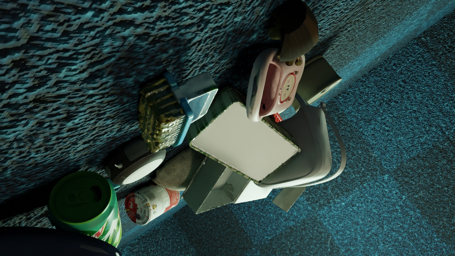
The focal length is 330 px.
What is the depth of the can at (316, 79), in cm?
76.9
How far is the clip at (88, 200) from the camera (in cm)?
55.3
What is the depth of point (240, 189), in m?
0.809
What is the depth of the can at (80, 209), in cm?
46.6
